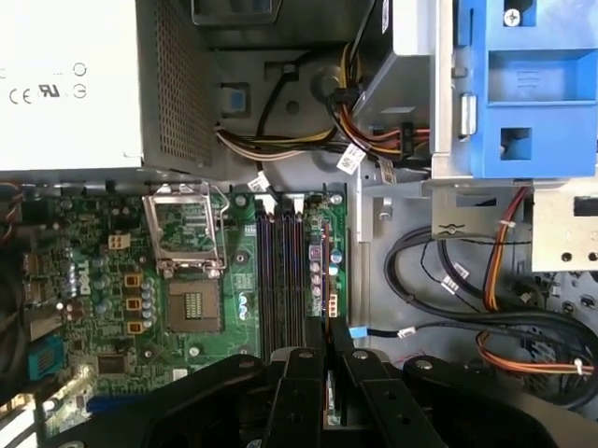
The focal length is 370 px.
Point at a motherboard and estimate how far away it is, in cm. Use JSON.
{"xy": [164, 287], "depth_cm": 28.3}
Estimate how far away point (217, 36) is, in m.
0.26
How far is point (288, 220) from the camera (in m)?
0.27
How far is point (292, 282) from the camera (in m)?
0.28
